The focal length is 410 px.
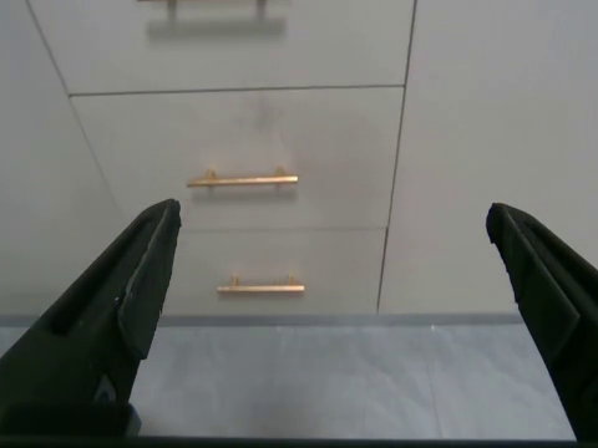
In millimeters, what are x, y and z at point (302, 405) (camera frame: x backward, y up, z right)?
(-734, -329, 6)

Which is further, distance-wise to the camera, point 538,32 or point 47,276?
point 47,276

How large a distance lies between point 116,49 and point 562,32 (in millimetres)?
525

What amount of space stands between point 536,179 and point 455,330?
35.4cm

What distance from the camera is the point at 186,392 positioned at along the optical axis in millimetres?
783

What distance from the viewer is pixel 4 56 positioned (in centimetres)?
48.0

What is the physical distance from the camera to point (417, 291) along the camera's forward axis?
2.585 ft

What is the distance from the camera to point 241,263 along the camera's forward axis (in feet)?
2.422

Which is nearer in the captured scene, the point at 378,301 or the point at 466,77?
the point at 466,77

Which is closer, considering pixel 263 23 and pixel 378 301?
pixel 263 23

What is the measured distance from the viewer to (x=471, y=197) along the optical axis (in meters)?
0.631

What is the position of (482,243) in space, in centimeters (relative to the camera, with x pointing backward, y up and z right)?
(-67.8, -3.3, 31.1)

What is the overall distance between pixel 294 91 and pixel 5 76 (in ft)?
1.161

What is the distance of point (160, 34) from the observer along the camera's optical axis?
1.518ft

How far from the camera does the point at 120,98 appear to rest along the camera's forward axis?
1.693 feet

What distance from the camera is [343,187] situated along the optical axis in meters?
0.616

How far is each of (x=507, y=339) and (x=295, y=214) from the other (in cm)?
50.3
